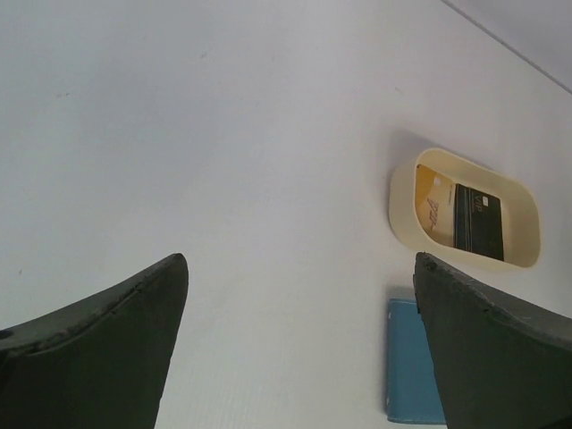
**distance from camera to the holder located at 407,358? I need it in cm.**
The holder located at 407,358 sits 34.2 cm from the camera.

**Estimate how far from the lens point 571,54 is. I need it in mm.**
The estimated depth of point 571,54 from the camera is 544 mm.

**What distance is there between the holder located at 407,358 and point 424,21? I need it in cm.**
A string stretched from the holder located at 407,358 to point 424,21 would measure 40.9 cm.

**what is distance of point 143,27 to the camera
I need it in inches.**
From the viewpoint of this photo, point 143,27 is 12.8 in away.

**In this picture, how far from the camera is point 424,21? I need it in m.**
The depth of point 424,21 is 0.482 m.

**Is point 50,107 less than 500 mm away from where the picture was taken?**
Yes

